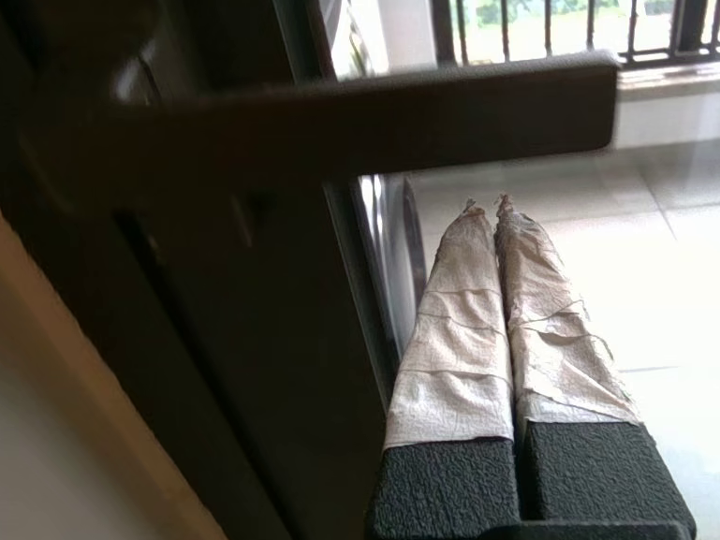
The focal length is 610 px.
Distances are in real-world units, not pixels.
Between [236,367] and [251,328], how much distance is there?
23 mm

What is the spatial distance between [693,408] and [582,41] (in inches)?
56.61

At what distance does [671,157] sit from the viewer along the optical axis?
2.240 meters

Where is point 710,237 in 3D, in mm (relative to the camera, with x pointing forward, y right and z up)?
(1839, 1135, 106)

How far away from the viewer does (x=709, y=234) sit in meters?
1.848

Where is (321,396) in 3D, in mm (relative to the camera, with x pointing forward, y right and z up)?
(287, -17, -58)

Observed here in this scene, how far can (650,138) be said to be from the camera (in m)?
2.210

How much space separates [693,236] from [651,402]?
73.5 cm

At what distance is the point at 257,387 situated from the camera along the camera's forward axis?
275mm

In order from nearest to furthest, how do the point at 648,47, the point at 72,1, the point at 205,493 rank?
the point at 72,1 → the point at 205,493 → the point at 648,47

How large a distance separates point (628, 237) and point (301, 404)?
187.9 centimetres

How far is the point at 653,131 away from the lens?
7.188ft

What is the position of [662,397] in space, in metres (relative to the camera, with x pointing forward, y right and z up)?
(1.409, 0.740, -0.313)

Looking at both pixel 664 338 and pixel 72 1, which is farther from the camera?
pixel 664 338

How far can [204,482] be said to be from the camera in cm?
30.8

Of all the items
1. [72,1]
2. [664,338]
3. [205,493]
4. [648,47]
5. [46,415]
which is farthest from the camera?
[648,47]

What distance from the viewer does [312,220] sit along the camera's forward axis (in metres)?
0.223

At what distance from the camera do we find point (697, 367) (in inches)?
57.11

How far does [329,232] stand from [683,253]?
1.889 metres

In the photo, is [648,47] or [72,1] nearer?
[72,1]

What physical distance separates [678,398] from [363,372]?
1.380 metres

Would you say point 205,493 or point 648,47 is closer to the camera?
point 205,493

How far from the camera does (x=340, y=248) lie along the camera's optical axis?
234 mm
